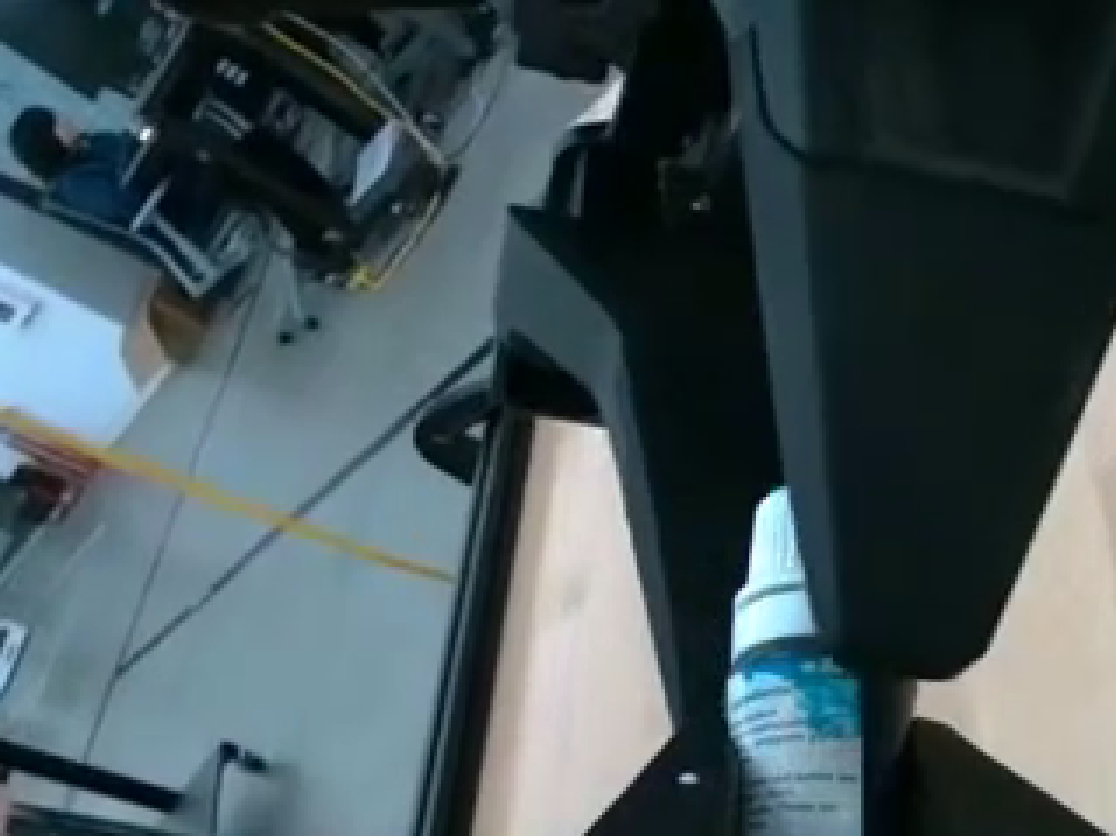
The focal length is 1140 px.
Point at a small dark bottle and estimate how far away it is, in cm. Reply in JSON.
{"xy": [820, 722], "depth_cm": 9.6}
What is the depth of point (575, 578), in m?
0.502
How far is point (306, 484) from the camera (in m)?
3.805
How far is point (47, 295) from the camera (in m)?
4.793
